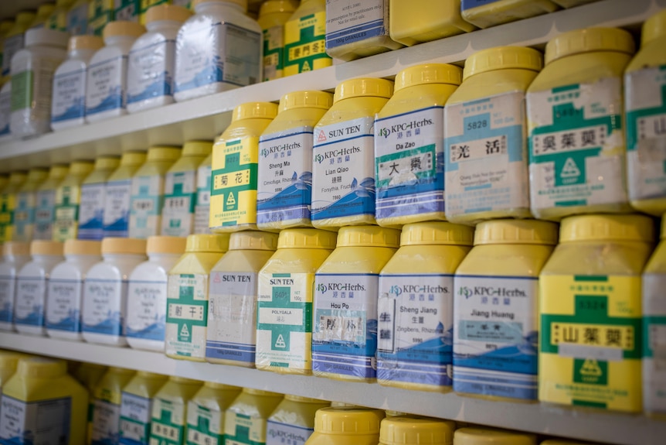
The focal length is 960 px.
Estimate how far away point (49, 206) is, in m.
1.117
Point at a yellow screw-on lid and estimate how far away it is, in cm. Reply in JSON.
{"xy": [607, 228], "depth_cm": 56.9}
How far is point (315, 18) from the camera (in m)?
0.817
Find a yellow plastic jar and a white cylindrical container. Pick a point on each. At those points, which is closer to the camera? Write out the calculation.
Yellow plastic jar: pixel (594, 313), depth: about 55.7 cm
White cylindrical container: pixel (151, 293), depth: about 86.4 cm
Compare the depths: 55.7 < 86.4
Closer to the camera: yellow plastic jar
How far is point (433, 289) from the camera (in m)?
0.621
